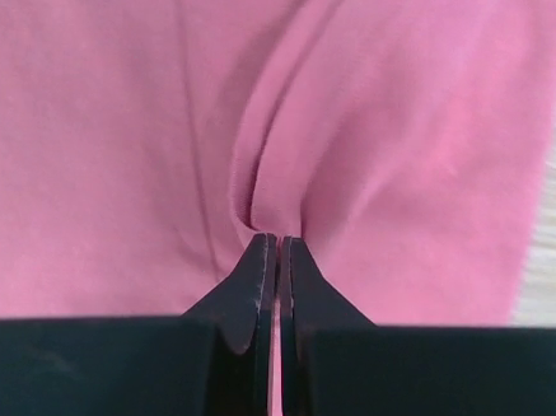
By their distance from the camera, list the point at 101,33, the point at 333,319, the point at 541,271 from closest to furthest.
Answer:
1. the point at 333,319
2. the point at 101,33
3. the point at 541,271

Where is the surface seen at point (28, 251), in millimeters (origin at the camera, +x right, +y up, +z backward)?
(-86, -15, -173)

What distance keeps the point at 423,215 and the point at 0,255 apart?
14.7cm

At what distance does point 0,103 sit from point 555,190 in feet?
0.69

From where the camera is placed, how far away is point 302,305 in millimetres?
91

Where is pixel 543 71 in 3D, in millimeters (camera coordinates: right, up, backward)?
(93, 47, -169)

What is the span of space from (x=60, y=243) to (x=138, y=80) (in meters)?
0.06

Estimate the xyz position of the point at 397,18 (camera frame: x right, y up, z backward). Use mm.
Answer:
(39, 61, -157)

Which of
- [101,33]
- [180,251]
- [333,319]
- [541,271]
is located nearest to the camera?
[333,319]

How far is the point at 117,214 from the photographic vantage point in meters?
0.17

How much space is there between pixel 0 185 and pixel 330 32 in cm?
11.9

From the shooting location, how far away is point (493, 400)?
3.2 cm

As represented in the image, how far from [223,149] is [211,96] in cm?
1.8

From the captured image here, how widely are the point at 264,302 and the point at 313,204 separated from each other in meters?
0.08

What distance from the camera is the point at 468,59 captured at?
162mm

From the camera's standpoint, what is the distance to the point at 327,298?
96 millimetres

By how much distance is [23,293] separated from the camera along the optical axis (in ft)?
0.58

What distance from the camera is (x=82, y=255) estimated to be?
6.98 inches

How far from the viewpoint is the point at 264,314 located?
88mm

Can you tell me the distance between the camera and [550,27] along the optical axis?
0.17 m

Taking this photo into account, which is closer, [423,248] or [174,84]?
[174,84]

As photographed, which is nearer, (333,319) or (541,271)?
(333,319)

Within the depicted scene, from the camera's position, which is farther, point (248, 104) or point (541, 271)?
point (541, 271)
